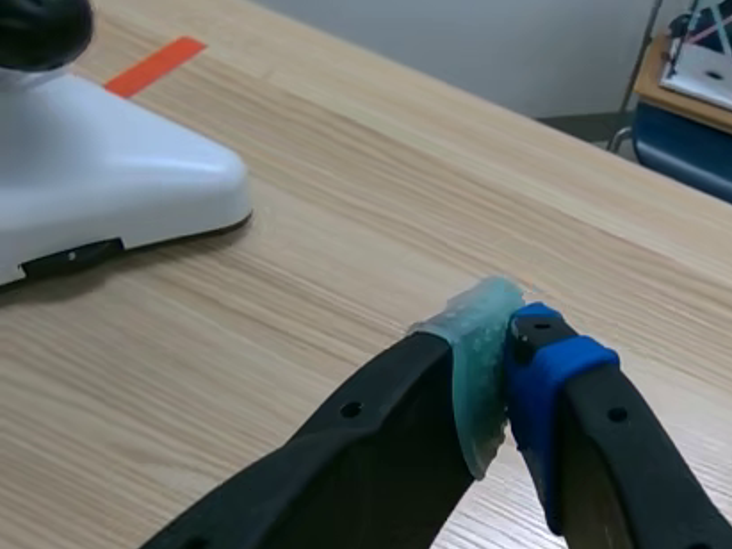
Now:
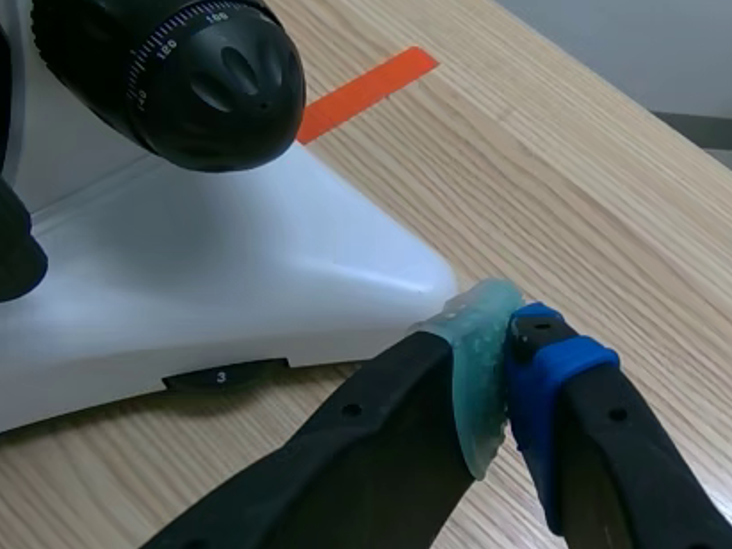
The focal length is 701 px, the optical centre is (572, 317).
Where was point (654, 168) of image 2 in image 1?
[396, 94]
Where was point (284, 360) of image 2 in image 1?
[118, 241]
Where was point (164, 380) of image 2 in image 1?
[23, 266]
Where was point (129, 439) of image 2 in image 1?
out of view
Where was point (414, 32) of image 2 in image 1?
[179, 27]
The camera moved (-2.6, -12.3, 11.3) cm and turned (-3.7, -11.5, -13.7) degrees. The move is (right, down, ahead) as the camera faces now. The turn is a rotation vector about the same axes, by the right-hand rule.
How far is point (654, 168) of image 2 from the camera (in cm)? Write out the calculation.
Match in image 1: (396, 94)
Lens distortion: small
Without the rotation = (396, 94) rotated by (3.7, 11.5, 13.7) degrees = (599, 30)
Disparity in y = 30 - 168 = -138 px
Pixels from centre = 30 - 317 = -287 px
Depth = (focal length × move down - pixels from centre × move ahead) / disparity = (701 × (-12.3) - (-287) × 11.3) / (-138) = (-8622.3 - (-3243.1)) / (-138) = -5379.2 / (-138) = 39.0 cm
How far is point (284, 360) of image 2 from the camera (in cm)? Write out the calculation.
Match in image 1: (118, 241)
Lens distortion: too large to triangulate
Estimated depth ≈ 27.0 cm
